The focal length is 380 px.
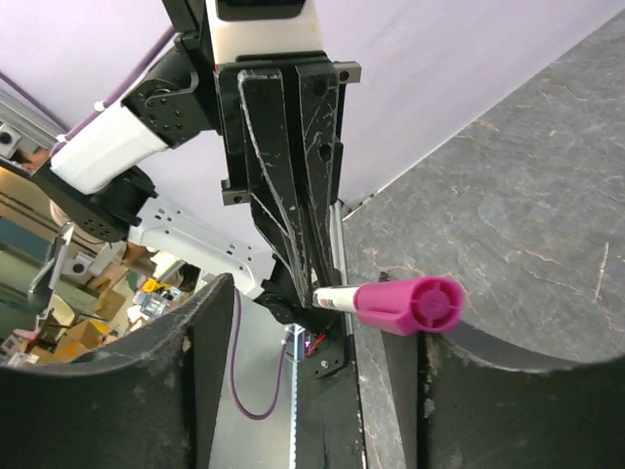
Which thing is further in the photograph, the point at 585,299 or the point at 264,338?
the point at 264,338

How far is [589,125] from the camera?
482 millimetres

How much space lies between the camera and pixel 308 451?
508mm

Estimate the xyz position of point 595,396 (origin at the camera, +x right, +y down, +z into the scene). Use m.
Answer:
(0.031, 0.017, 0.041)

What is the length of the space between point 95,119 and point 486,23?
0.615m

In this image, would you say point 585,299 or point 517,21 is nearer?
point 585,299

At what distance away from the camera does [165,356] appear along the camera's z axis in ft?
0.250

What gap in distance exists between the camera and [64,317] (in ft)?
13.525

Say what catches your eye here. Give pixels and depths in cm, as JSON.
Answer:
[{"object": "magenta cap", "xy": [405, 303], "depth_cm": 9.2}]

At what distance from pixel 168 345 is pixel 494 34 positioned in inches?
29.43

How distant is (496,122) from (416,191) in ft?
0.548

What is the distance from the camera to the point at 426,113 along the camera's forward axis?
2.393ft

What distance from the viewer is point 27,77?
0.688 meters

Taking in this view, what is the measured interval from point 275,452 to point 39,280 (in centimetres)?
49.5

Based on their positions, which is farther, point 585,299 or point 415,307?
point 585,299

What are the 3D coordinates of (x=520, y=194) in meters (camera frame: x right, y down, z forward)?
(0.277, -0.053, 0.499)

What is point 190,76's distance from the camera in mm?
300

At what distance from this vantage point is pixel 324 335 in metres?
0.601
